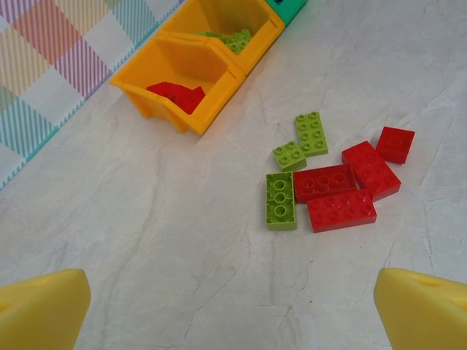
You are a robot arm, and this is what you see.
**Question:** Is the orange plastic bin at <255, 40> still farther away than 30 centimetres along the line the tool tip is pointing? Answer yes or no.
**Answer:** Yes.

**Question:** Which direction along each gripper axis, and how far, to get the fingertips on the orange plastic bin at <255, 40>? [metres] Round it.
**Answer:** Move 0.04 metres right, 0.07 metres up and 0.43 metres forward.

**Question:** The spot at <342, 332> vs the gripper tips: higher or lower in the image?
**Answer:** The spot at <342, 332> is lower in the image.

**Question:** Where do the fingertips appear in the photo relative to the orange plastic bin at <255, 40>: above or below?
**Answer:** The fingertips appear below the orange plastic bin at <255, 40> in the photo.

